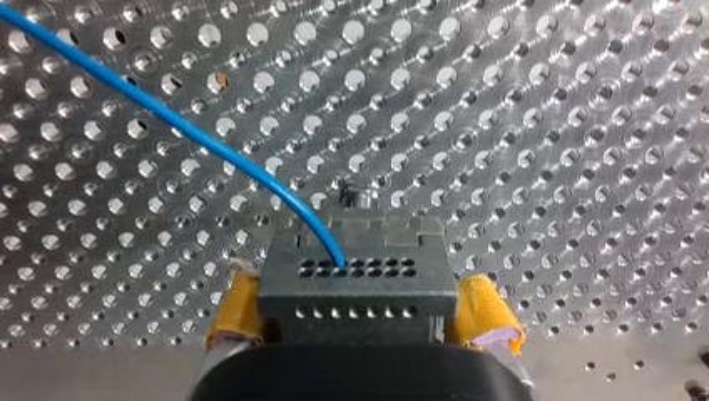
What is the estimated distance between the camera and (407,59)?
216 mm

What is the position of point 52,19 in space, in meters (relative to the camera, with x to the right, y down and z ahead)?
(-0.125, -0.081, 0.208)

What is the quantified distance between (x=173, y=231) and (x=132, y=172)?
0.116 ft

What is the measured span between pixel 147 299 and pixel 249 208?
88 mm

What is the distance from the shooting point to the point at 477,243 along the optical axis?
262 millimetres

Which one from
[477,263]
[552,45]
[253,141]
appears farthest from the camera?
[477,263]

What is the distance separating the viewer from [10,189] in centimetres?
24.9

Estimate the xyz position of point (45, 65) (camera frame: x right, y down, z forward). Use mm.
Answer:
(-133, -64, 217)

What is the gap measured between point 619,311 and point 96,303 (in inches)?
11.55

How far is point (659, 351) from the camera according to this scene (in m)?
0.301

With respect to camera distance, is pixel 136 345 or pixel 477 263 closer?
pixel 477 263

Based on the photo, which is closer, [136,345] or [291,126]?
[291,126]

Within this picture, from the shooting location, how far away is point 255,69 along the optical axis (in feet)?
0.716

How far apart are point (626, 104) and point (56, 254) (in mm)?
290

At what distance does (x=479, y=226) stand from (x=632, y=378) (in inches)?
6.04

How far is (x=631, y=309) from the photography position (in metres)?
0.285

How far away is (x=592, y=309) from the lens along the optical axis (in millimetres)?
285

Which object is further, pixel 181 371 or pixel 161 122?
pixel 181 371

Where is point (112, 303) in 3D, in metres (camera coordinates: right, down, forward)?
(-0.137, 0.050, 0.284)

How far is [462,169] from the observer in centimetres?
24.2

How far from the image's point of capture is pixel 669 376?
12.27 inches

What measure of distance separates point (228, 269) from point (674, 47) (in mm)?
234

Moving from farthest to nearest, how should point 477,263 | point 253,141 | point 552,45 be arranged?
point 477,263
point 253,141
point 552,45
